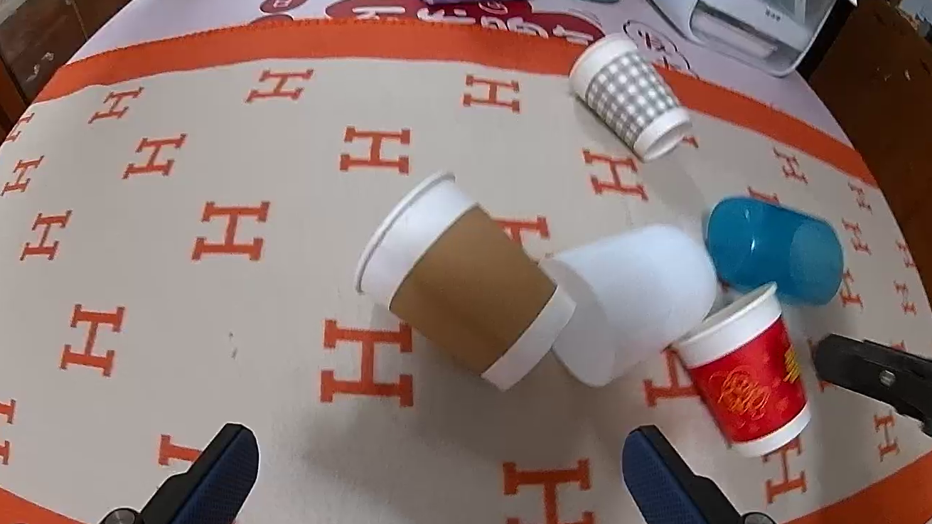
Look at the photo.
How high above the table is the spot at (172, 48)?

0.0 cm

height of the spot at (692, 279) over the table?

4.9 cm

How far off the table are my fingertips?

7.5 cm

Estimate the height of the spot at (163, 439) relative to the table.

0.0 cm

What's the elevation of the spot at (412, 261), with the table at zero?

6.0 cm

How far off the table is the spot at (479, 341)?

4.3 cm

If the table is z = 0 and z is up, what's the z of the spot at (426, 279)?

5.6 cm

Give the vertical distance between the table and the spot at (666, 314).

4.4 cm

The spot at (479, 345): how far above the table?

4.1 cm

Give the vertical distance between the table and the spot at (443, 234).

6.6 cm

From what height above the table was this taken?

20.7 cm

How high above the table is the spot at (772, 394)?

5.2 cm

